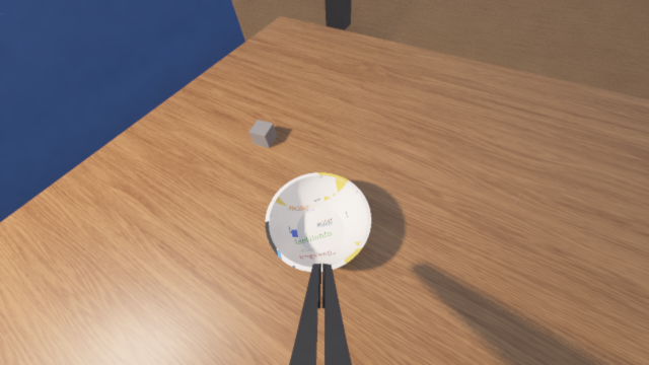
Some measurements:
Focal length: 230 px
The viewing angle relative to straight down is 32°.
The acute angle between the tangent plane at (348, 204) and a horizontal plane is 53°.
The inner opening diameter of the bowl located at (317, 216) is 9 centimeters.
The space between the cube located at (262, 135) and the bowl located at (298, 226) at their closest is 9 centimeters.
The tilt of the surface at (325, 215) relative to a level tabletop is 0°.
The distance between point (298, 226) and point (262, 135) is 13 centimeters.
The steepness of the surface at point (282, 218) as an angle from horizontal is 54°.
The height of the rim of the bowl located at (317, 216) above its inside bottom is 3 centimeters.
